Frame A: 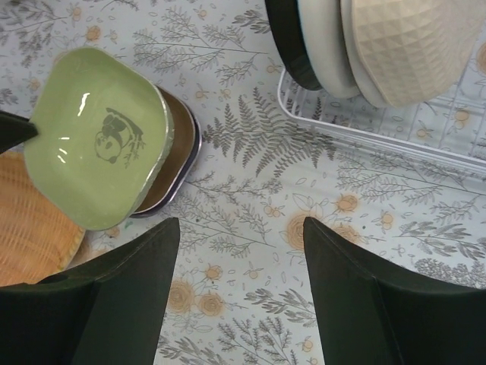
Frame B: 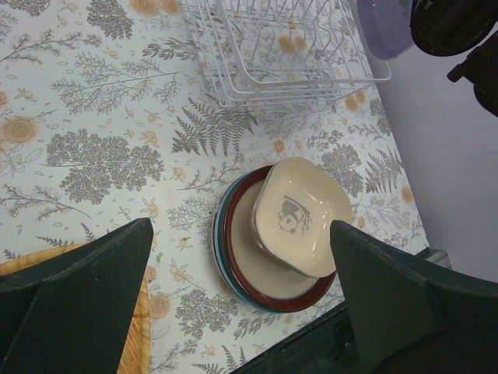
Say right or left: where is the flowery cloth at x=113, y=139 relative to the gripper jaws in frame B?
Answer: Left
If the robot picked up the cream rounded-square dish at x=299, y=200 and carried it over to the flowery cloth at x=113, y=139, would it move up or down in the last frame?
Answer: Up
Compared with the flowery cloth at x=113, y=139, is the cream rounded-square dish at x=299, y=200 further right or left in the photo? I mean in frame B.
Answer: Right
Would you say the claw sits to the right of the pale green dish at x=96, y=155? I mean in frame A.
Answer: Yes
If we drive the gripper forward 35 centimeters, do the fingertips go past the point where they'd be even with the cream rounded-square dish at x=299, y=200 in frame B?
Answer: Yes
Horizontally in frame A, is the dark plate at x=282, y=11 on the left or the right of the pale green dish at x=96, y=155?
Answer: Right
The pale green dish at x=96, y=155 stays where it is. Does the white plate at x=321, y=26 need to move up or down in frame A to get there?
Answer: Down
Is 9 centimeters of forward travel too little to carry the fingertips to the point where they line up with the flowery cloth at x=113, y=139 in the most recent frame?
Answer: Yes
